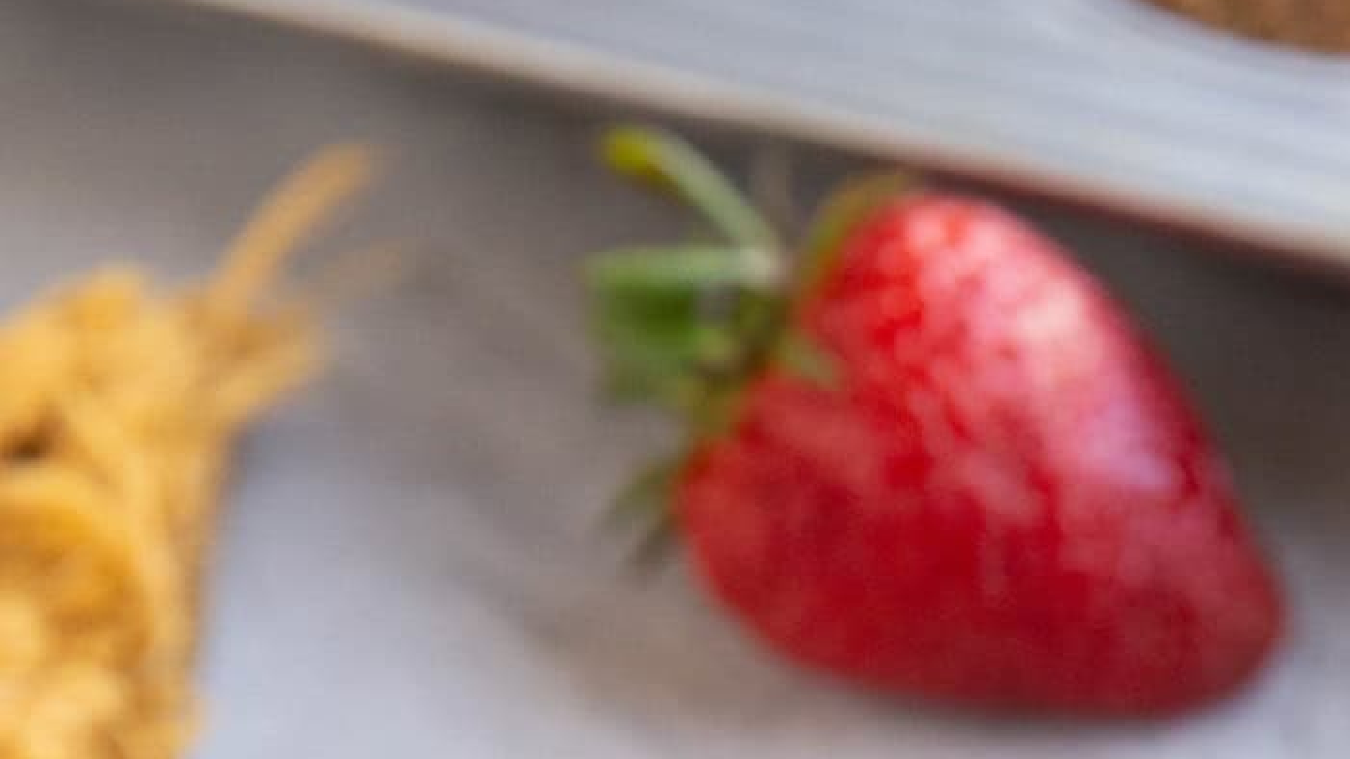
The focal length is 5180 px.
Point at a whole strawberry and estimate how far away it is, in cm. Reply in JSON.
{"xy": [933, 451], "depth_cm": 44.0}
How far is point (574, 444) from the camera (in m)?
0.501
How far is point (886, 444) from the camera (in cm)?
44.1
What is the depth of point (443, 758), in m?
0.470
